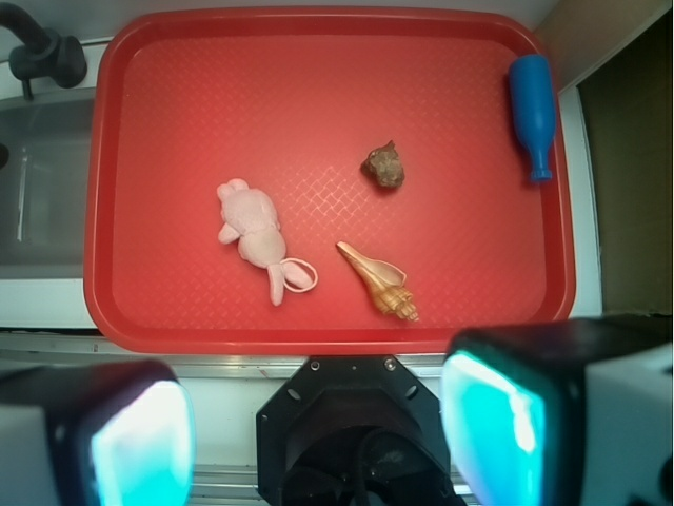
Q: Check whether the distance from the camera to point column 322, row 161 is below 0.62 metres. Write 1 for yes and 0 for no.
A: 1
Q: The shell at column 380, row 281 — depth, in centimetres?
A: about 27.2 centimetres
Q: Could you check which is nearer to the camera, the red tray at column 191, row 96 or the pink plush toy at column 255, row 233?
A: the pink plush toy
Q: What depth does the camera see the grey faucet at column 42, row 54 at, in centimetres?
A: about 26.1 centimetres
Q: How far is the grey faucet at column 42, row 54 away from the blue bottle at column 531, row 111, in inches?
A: about 16.3 inches
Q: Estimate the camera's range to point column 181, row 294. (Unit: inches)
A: about 11.3 inches
